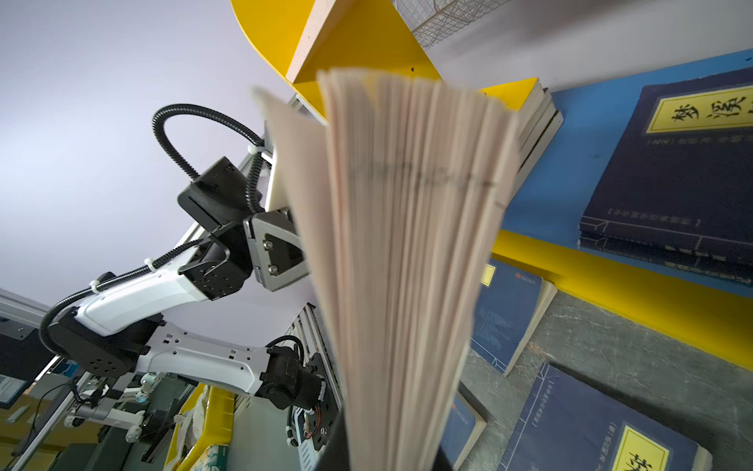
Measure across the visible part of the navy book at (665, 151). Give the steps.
Real size ≈ 12.1 cm
Edges: (665, 84), (665, 247)
Apparent size = 247 − 84 = 163 px
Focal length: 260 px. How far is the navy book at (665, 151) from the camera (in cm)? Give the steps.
Distance = focal length × real size ÷ apparent size = 260 × 12.1 ÷ 163 = 19.3 cm
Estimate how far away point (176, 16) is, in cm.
59.0
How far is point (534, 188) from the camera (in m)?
0.297
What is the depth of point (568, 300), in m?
0.344
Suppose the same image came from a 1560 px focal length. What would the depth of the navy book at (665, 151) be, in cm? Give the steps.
Distance = focal length × real size ÷ apparent size = 1560 × 12.1 ÷ 163 = 115.8 cm
